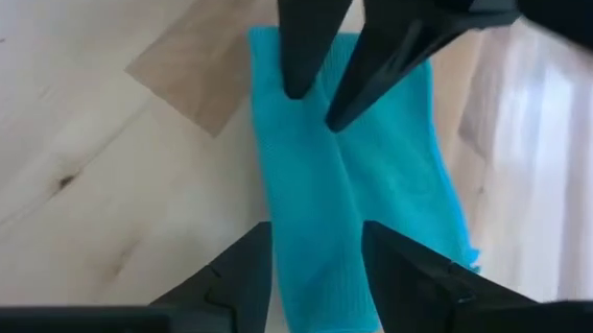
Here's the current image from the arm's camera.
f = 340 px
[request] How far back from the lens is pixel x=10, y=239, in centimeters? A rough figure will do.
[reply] about 11 cm
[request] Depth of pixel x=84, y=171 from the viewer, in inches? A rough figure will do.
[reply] about 5 in
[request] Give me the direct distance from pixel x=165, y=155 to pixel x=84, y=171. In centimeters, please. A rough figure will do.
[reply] about 3 cm
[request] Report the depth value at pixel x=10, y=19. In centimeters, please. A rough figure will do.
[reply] about 14 cm
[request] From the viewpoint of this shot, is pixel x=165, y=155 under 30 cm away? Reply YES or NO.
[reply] YES
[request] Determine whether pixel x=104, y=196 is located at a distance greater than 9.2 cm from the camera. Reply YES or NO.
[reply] YES
